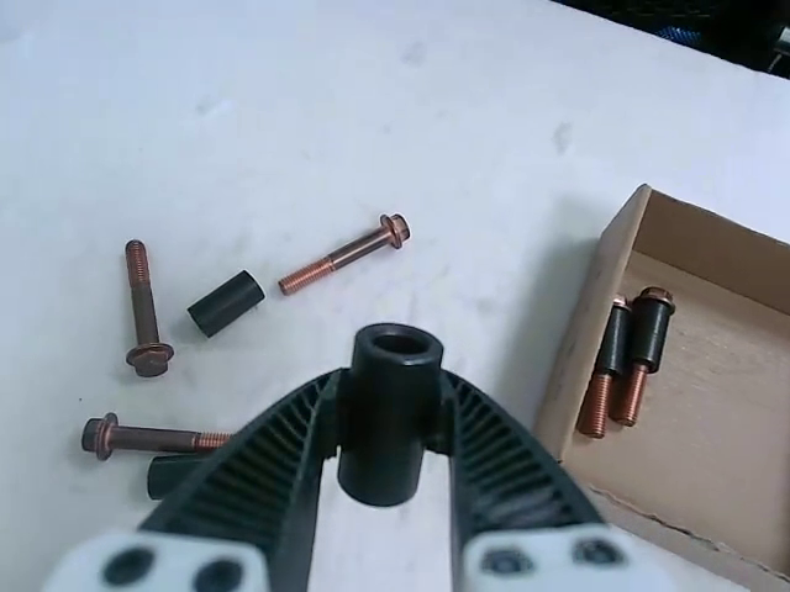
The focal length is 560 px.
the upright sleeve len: 4 centimeters
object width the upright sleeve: 2 centimeters
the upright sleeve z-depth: 13 centimeters
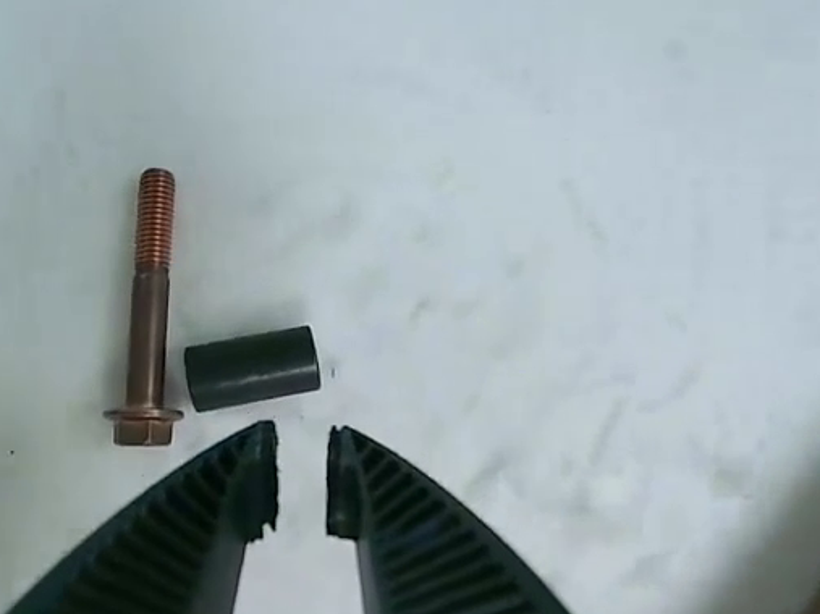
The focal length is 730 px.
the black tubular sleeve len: 3 centimeters
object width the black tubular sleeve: 2 centimeters
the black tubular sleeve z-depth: 19 centimeters
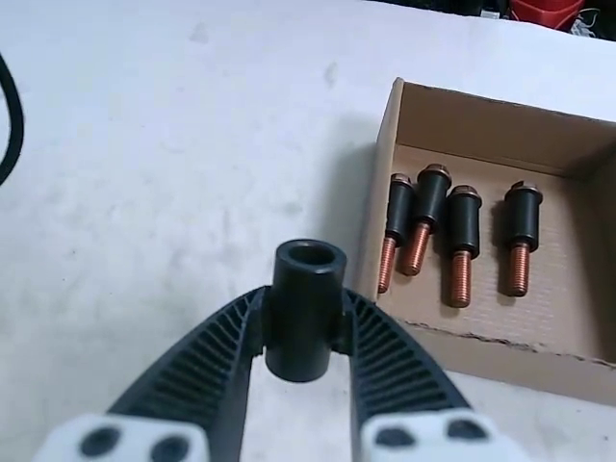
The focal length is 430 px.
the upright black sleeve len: 4 centimeters
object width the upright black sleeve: 2 centimeters
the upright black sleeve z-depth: 12 centimeters
